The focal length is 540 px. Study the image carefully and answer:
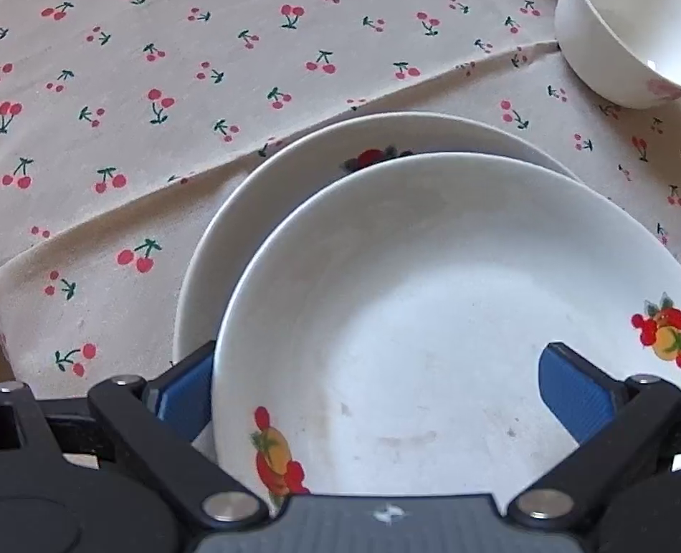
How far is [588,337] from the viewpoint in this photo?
172 millimetres

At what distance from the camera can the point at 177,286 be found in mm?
195

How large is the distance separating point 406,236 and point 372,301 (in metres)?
0.022

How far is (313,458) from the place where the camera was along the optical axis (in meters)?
0.141

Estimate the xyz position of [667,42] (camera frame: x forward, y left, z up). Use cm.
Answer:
(26.4, -20.3, 14.3)

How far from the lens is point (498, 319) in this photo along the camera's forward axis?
0.167m

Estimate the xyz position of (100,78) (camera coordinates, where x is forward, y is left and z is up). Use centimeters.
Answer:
(21.5, 11.2, 8.7)

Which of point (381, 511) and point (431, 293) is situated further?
point (431, 293)

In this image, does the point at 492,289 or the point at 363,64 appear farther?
the point at 363,64

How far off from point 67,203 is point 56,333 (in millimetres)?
53

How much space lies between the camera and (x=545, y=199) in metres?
0.168

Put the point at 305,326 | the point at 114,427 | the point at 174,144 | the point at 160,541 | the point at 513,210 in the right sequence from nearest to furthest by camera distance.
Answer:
1. the point at 160,541
2. the point at 114,427
3. the point at 305,326
4. the point at 513,210
5. the point at 174,144

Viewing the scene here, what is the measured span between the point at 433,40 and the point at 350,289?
172mm

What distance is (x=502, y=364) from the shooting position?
0.534ft

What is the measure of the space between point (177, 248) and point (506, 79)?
187mm

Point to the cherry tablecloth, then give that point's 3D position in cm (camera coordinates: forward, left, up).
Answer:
[222,13], at (24.0, 6.2, 13.0)

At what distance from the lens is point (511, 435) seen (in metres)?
0.153

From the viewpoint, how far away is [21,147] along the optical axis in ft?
0.650
